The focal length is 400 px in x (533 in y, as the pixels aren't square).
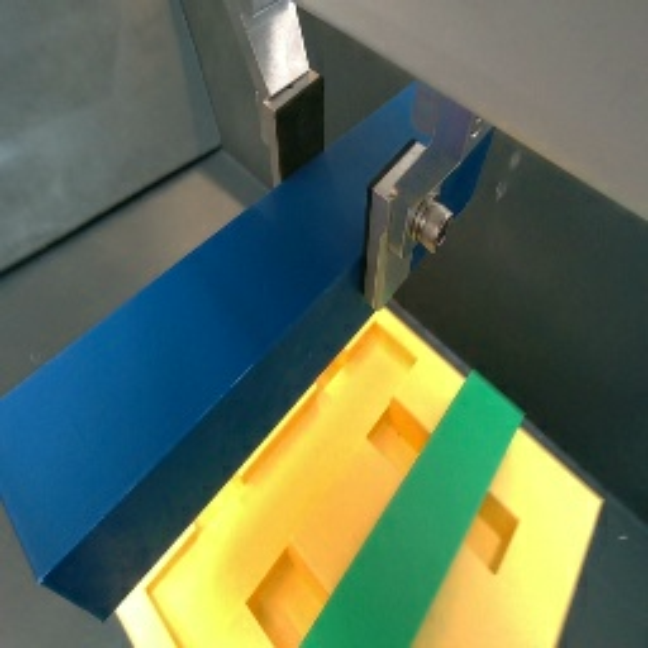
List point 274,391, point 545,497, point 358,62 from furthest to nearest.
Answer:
point 358,62 → point 545,497 → point 274,391

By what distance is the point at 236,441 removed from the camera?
10.9 centimetres

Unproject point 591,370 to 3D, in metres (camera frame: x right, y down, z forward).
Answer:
(0.206, 0.027, 0.294)

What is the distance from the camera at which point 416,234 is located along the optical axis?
108 mm

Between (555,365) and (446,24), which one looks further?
(555,365)

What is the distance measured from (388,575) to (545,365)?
0.21m

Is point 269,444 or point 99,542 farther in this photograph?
point 269,444

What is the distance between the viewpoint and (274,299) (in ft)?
0.35

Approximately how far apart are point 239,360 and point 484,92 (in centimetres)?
6.7

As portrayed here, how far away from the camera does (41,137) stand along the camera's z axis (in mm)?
387

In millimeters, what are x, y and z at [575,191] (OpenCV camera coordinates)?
(178, -68, 269)

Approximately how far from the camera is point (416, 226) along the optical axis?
10.7 cm

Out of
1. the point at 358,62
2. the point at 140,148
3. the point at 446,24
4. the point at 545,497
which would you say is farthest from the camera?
the point at 140,148

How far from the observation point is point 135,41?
441 millimetres

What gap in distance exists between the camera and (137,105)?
1.442ft

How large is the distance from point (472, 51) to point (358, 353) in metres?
0.25

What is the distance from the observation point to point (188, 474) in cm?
9.7

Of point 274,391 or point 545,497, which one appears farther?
point 545,497

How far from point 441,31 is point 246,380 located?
2.72 inches

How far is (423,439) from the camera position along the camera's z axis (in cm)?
27.1

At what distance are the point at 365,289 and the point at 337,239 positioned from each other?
0.051ft

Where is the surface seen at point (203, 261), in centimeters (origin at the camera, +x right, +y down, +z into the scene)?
(-3.2, -1.3, 11.3)

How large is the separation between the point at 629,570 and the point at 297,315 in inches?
12.51
